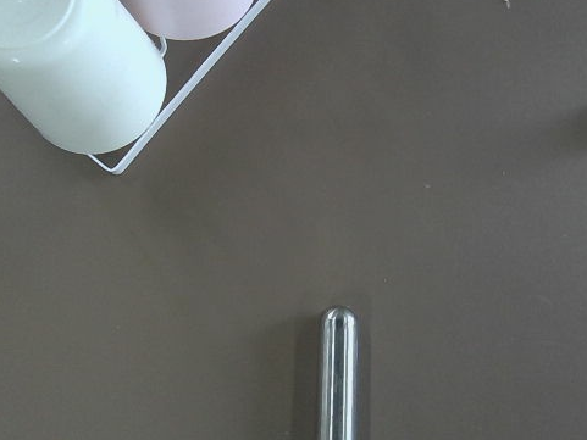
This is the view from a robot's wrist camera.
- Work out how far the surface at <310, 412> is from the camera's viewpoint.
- Roughly 362mm.
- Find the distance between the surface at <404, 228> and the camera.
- Roughly 375mm.
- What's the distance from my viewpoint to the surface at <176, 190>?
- Roughly 368mm.
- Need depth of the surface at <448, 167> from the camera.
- Roughly 379mm.
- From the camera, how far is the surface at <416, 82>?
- Roughly 382mm.
